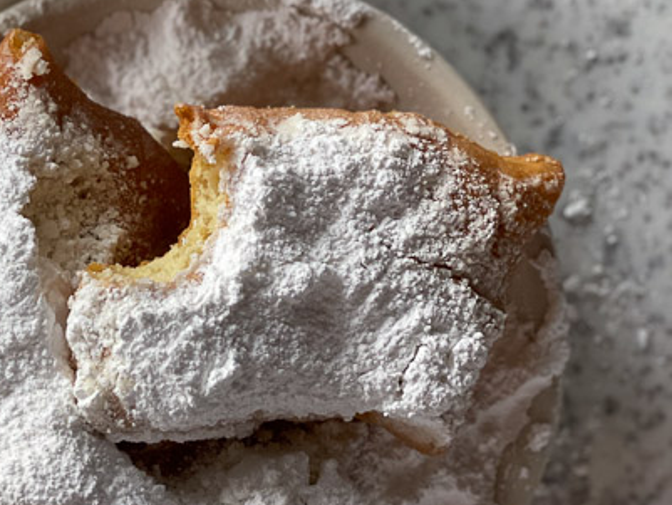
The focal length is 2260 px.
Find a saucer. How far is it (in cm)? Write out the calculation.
Pixel: (409, 93)
Edge pixels: (12, 7), (540, 460)
Size in the image = sqrt((540 - 12)^2 + (460 - 7)^2) = 696 px
Actual size: about 14.5 cm
Depth = focal length * actual size / size in the image = 2260 * 14.5 / 696 = 47.1 cm
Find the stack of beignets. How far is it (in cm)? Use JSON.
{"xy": [151, 353], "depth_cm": 40.8}
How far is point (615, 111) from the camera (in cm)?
52.0
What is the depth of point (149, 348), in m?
0.408
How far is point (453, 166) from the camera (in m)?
0.419
